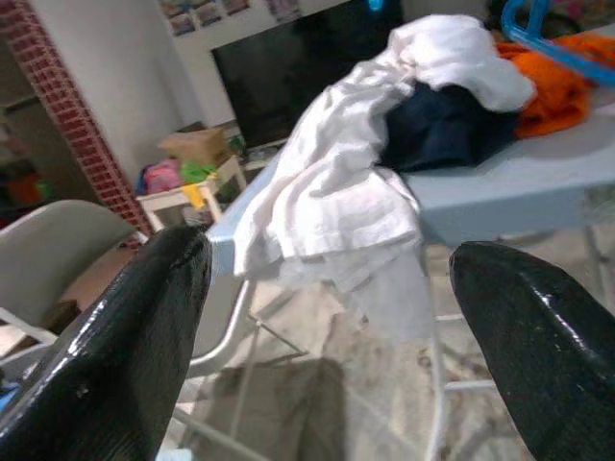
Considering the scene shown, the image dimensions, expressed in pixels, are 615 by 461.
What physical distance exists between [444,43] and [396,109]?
82mm

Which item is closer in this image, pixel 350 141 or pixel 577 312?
pixel 577 312

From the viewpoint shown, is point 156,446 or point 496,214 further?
point 496,214

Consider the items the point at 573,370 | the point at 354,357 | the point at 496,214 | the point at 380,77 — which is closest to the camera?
the point at 573,370

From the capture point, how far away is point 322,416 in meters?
1.03

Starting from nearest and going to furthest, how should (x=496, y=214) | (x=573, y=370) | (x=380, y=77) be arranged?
(x=573, y=370), (x=496, y=214), (x=380, y=77)

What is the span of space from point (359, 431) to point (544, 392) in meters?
1.01

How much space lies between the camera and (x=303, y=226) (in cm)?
36.0

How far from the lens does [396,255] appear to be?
0.34m

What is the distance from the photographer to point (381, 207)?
33.8cm

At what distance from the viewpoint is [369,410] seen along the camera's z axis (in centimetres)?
100.6

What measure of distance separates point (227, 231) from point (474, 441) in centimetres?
79.0

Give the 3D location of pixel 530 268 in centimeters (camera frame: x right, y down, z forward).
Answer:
(4.3, 0.7, 7.6)

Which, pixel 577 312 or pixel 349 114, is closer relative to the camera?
pixel 577 312

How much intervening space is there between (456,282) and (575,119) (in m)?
0.37

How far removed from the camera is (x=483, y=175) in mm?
342

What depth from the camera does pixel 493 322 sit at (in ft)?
0.27

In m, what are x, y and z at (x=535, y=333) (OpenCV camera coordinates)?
(0.040, 0.018, 0.069)

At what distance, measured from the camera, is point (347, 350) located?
1.23 meters

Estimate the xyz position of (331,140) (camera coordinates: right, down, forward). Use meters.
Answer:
(0.024, -0.102, 0.446)

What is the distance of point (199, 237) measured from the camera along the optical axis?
9.1cm

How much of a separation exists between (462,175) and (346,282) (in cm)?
14.4

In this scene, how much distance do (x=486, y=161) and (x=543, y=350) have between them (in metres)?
0.33
